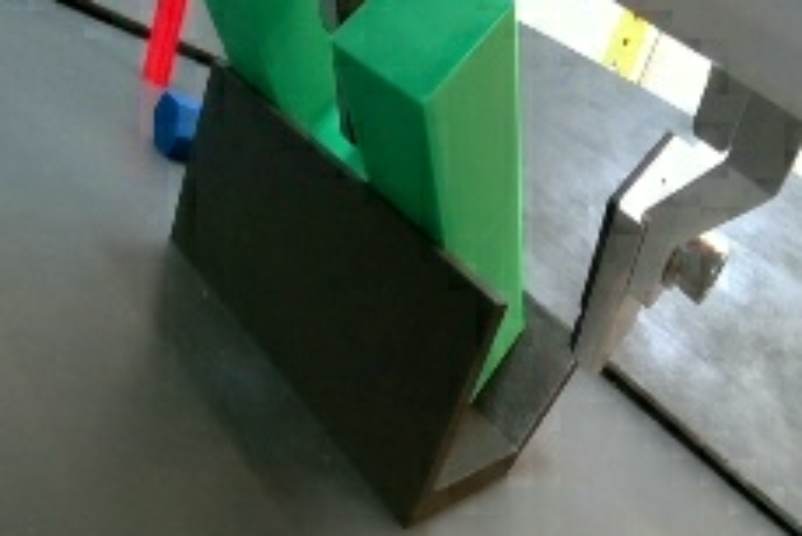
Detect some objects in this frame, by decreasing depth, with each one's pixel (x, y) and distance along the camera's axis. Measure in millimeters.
1. blue block: [176, 117], 244 mm
2. black holder: [365, 317], 143 mm

